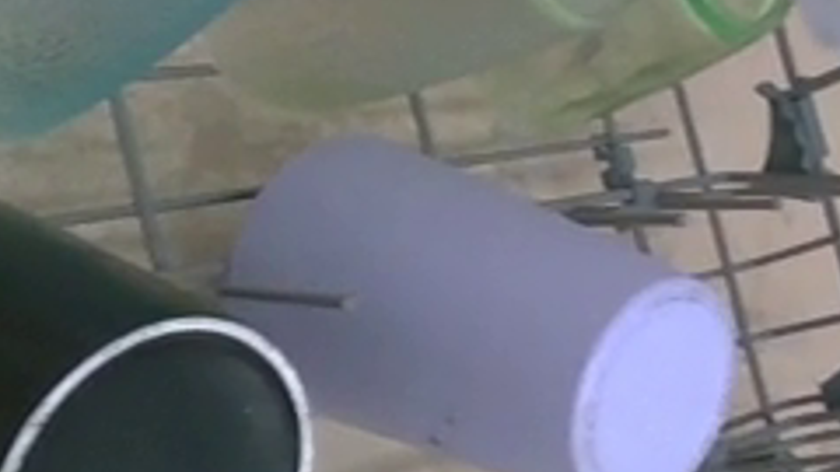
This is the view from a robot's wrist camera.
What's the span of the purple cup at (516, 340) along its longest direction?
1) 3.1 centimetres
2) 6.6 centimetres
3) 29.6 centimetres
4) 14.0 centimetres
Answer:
4) 14.0 centimetres
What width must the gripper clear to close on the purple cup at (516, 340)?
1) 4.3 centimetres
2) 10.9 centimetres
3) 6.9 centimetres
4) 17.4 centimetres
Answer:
3) 6.9 centimetres
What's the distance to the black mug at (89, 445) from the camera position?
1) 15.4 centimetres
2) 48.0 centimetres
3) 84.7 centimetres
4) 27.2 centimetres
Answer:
4) 27.2 centimetres
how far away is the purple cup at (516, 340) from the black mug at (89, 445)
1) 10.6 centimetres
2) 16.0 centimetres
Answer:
1) 10.6 centimetres
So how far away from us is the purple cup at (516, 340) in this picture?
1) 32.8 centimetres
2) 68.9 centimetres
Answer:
1) 32.8 centimetres
